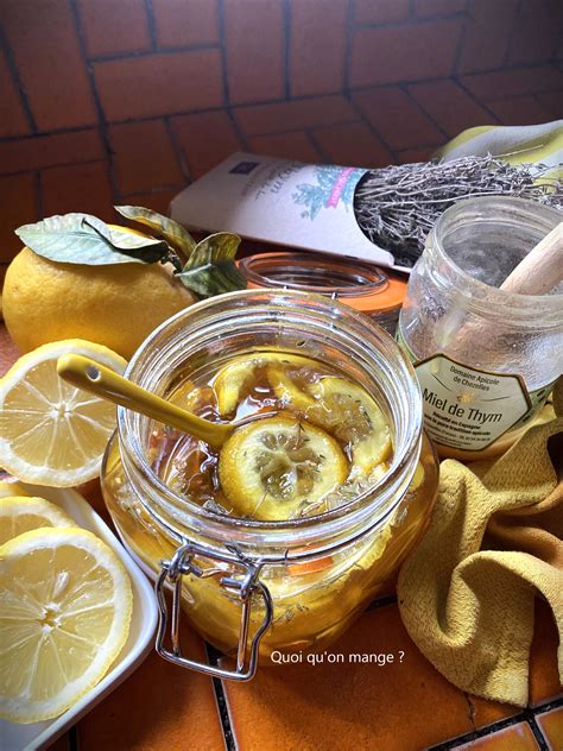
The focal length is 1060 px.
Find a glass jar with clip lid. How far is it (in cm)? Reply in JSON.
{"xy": [270, 475], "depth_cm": 34.7}
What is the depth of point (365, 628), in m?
0.40
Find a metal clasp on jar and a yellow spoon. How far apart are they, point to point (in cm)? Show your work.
Metal clasp on jar: at (229, 586), depth ≈ 32.0 cm
Yellow spoon: at (138, 398), depth ≈ 31.8 cm
Offset across the image ≈ 6.3 cm
Depth offset = 32.0 - 31.8 = 0.2 cm
Straight-line distance = sqrt(offset across the image^2 + depth offset^2) = sqrt(6.3^2 + 0.2^2) = 6.3 cm
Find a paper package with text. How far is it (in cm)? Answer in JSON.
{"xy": [280, 204], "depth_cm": 53.1}
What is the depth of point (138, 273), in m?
0.42
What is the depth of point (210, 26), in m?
0.62
